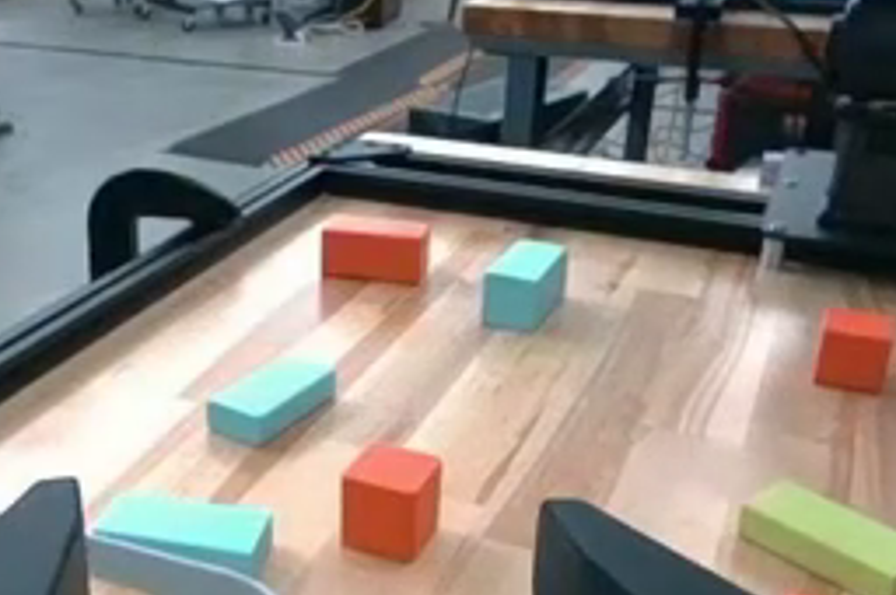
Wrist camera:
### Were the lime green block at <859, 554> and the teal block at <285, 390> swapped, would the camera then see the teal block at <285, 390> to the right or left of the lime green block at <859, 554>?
right

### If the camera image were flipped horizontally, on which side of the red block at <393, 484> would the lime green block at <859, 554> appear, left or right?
left

